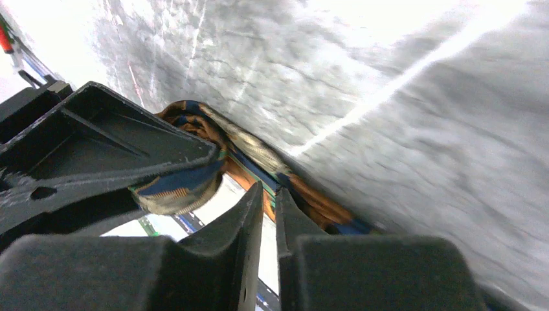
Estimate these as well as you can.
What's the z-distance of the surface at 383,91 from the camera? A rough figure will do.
9 centimeters
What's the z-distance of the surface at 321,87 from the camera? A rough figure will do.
10 centimeters
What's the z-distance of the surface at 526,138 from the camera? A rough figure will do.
7 centimeters
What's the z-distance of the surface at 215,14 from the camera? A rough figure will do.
12 centimeters
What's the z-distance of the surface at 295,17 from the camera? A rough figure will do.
9 centimeters
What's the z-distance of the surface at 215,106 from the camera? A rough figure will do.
17 centimeters
